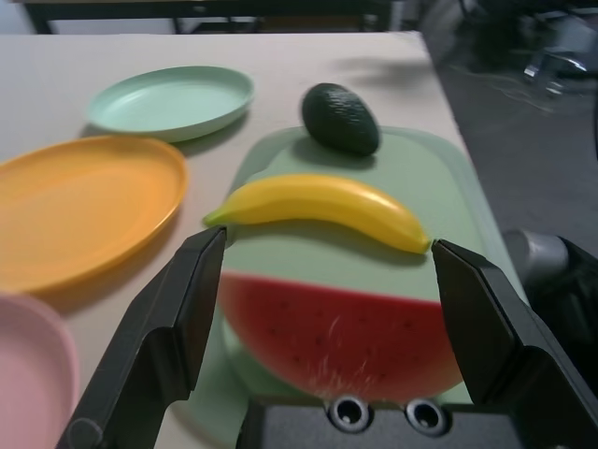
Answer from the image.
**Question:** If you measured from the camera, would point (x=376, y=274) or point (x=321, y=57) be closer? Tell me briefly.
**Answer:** Looking at point (x=376, y=274) and point (x=321, y=57), the camera sits closer to point (x=376, y=274).

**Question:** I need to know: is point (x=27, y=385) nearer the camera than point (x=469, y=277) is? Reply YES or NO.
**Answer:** NO.

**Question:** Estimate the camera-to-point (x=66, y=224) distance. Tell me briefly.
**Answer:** The z-distance from the camera to point (x=66, y=224) is 0.302 meters.

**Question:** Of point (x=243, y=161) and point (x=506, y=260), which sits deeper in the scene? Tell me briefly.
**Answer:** Of point (x=243, y=161) and point (x=506, y=260), the one farther from the camera is point (x=243, y=161).

